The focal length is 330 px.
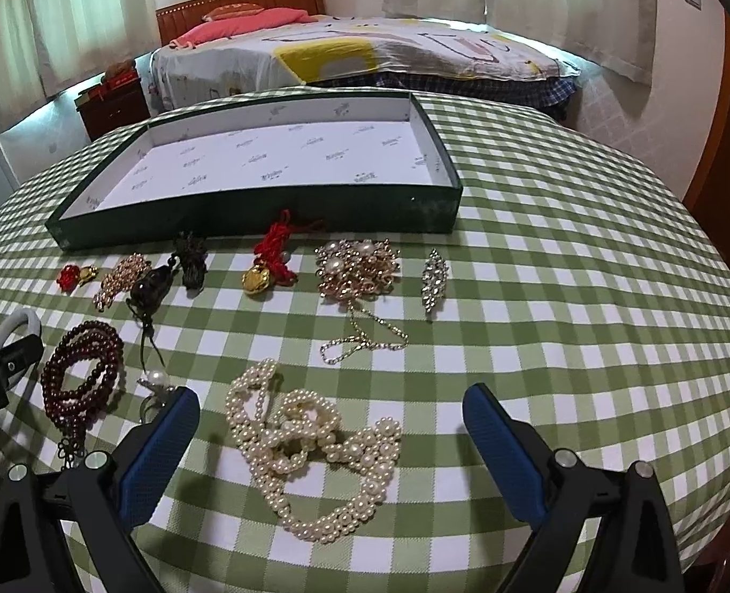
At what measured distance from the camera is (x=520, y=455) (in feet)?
0.240

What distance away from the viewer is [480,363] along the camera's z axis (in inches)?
5.73

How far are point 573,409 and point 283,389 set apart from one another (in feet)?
0.450

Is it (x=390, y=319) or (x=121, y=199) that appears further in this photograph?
(x=121, y=199)

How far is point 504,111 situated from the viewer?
375 millimetres

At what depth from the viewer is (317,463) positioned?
0.116 meters

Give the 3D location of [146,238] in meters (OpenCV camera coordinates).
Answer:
(-0.158, -0.044, 0.198)

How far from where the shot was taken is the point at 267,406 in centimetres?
13.1

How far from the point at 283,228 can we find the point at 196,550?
0.560ft

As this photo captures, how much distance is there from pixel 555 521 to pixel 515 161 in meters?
0.318

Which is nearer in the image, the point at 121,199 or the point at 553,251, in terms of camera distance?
the point at 553,251

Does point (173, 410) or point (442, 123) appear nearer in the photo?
point (173, 410)

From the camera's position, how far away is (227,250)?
19.4 centimetres

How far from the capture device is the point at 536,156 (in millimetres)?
299

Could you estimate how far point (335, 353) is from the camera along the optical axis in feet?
0.489

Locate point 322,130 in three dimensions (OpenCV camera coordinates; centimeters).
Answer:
(-4.1, -17.5, 31.2)

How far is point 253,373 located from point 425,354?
0.259ft
